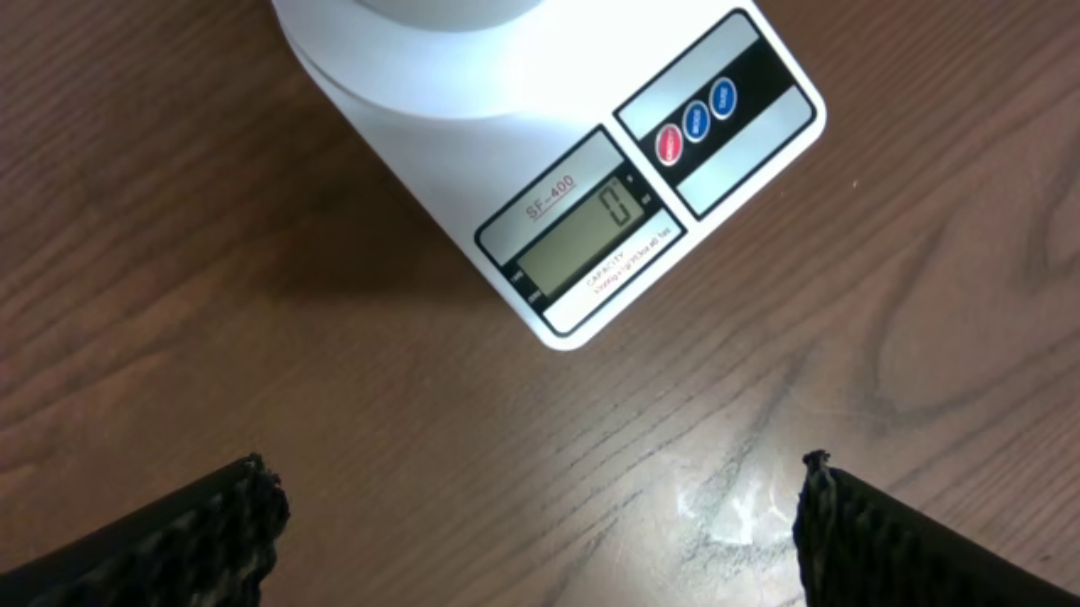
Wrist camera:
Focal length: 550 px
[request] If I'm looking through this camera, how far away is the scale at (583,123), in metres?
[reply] About 0.21 metres from the camera.
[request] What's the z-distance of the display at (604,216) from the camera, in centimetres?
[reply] About 22 centimetres from the camera.
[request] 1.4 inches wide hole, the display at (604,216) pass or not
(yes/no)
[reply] yes
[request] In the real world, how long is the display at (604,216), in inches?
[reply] around 2 inches
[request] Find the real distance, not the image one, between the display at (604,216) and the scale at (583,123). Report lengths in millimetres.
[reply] I get 37 millimetres.
